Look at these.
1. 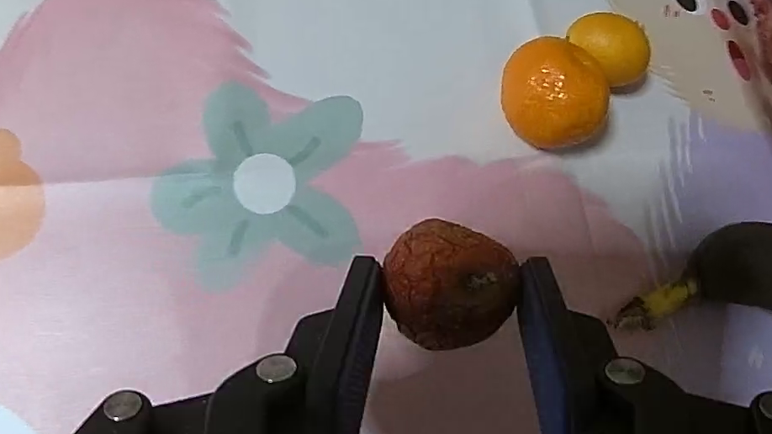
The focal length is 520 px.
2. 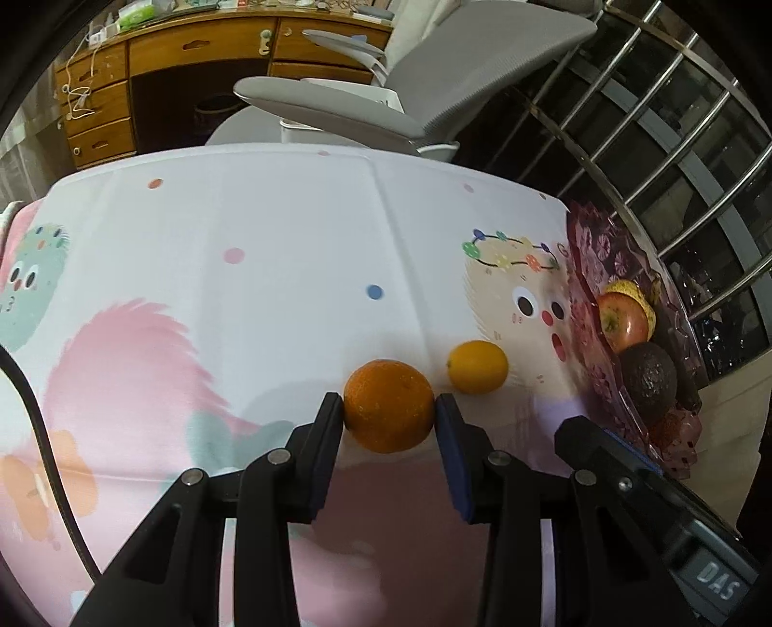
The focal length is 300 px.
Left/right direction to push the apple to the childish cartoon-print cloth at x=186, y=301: left.
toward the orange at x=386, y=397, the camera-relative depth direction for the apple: closer
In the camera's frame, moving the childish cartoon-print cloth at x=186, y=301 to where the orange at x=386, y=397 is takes 11.1 cm right, 4.1 cm down and 2.9 cm back.
